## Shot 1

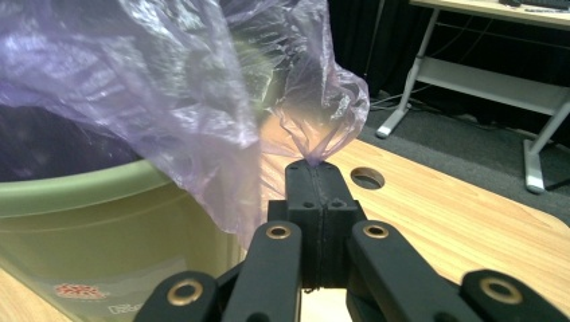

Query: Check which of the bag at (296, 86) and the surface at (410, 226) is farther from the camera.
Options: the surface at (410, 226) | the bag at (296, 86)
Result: the surface at (410, 226)
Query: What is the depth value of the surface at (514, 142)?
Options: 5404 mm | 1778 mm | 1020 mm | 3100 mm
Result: 1778 mm
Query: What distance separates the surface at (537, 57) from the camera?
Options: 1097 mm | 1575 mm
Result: 1575 mm
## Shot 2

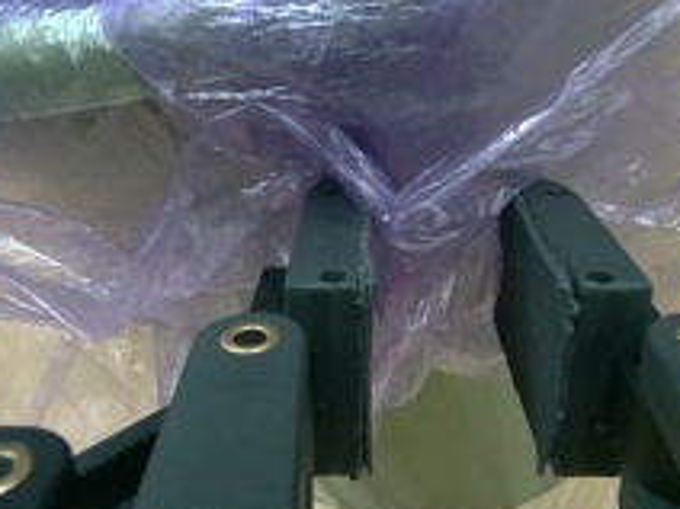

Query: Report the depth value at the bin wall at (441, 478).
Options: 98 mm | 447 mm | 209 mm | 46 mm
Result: 209 mm
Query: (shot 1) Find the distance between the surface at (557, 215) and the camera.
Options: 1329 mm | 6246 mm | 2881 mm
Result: 1329 mm
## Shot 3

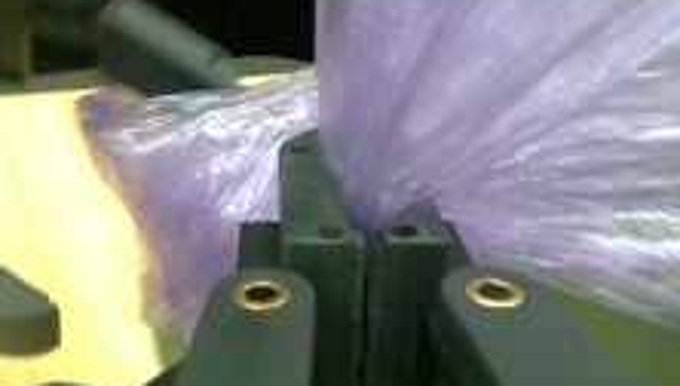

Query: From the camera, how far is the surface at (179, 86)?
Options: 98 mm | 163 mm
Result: 163 mm
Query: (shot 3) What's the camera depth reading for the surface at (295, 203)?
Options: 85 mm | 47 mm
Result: 85 mm
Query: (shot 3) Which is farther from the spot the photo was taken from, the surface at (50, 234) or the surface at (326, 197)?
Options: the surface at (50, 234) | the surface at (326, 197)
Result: the surface at (50, 234)
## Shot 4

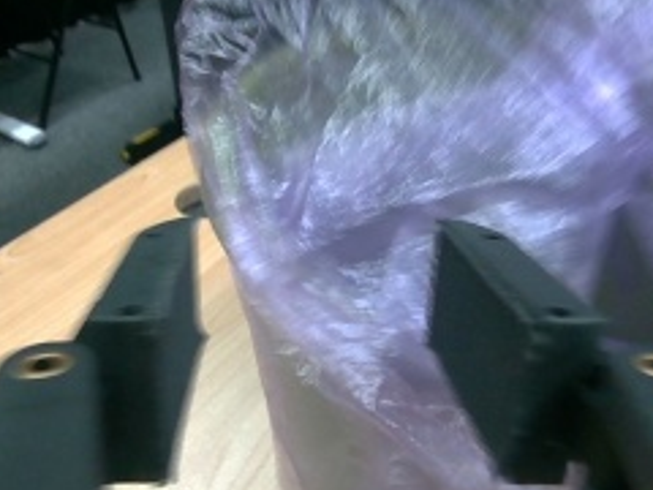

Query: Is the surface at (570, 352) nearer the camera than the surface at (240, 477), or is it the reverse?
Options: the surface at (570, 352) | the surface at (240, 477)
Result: the surface at (570, 352)
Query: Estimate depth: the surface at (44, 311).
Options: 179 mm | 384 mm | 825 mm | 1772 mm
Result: 384 mm
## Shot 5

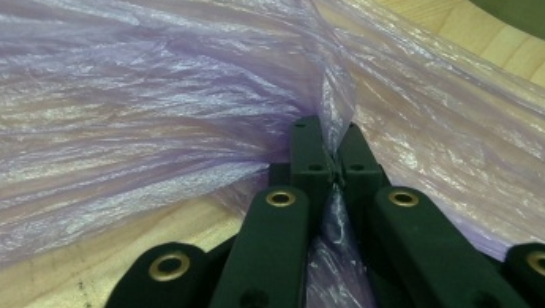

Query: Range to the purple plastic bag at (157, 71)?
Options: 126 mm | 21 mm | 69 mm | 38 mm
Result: 126 mm
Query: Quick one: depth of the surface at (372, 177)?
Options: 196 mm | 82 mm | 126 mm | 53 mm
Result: 82 mm
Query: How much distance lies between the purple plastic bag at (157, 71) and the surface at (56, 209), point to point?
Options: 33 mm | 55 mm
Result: 55 mm
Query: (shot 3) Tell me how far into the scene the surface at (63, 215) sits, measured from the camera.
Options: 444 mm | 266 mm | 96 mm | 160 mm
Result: 444 mm
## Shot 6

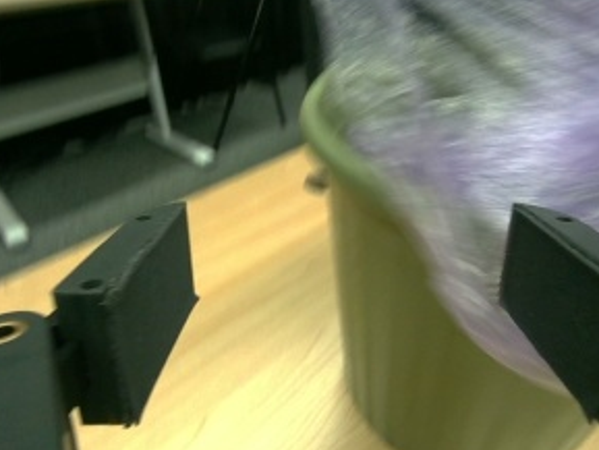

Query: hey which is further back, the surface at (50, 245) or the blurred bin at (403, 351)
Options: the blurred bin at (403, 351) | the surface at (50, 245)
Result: the surface at (50, 245)
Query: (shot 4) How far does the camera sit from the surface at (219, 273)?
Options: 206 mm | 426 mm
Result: 426 mm
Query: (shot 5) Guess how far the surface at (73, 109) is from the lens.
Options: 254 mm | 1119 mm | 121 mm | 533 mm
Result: 121 mm
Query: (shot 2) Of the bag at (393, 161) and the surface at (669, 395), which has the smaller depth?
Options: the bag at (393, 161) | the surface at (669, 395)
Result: the surface at (669, 395)
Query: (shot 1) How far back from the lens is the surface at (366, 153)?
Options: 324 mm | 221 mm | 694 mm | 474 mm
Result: 474 mm
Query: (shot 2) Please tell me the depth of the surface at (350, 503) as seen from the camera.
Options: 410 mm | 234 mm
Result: 234 mm
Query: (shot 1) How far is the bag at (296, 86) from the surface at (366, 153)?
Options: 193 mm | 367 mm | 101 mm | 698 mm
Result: 367 mm
